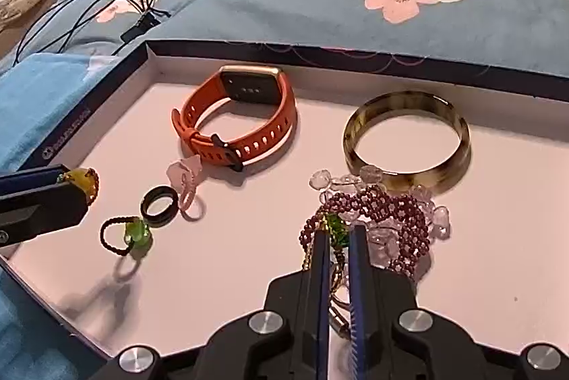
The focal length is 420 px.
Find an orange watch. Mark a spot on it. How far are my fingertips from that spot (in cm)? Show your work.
Where the fingertips would meet: pixel (338, 255), depth ≈ 12.9 cm
Orange watch: pixel (263, 86), depth ≈ 23.3 cm
Forward = object depth - fingertip depth = 23.3 - 12.9 = 10.4 cm
Right of the fingertips ≈ -4.2 cm
Down from the fingertips ≈ -6.8 cm
Distance = √(forward² + right² + down²) = √(10.4² + (-4.2)² + (-6.8)²) = 13.1 cm
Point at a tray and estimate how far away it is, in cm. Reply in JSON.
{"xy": [522, 271], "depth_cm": 14.7}
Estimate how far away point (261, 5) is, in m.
0.47
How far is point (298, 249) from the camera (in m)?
0.17
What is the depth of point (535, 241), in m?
0.15
